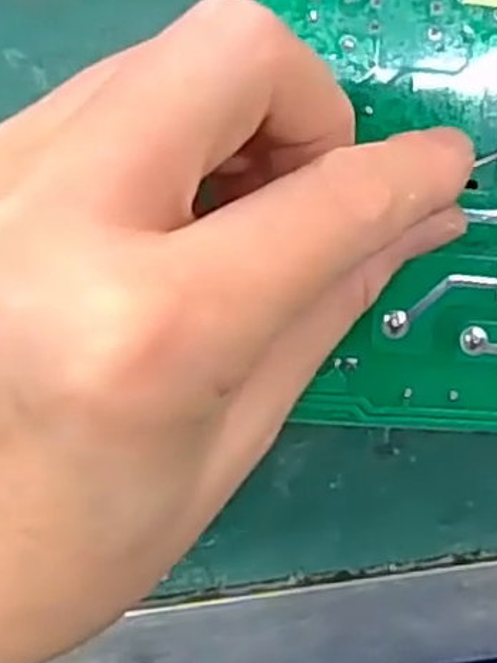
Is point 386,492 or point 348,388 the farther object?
point 386,492

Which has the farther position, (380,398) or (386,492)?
(386,492)

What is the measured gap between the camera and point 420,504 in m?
0.225

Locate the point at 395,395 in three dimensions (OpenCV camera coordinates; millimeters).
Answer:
(32, 14, 198)

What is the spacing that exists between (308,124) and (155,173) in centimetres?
3.0

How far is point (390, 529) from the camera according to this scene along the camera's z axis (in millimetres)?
225

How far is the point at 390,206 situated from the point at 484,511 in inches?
4.38

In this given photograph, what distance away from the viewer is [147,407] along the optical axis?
12.2 centimetres

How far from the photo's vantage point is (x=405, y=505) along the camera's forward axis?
225 millimetres

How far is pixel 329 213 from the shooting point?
5.31 inches

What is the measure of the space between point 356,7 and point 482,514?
0.124 m

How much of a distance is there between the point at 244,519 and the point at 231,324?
110 millimetres

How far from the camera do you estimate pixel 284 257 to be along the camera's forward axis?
0.427ft

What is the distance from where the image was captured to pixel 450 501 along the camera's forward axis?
0.735ft

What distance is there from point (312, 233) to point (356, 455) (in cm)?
10.2

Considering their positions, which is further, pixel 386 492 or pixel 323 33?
pixel 386 492

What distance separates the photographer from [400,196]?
14.2cm

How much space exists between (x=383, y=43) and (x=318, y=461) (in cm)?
10.0

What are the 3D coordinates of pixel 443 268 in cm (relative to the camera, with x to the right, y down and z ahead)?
(4.2, -1.3, 19.2)

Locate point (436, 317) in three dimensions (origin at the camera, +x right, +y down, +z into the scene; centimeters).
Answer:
(4.1, -0.3, 19.5)

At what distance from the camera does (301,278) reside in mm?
133
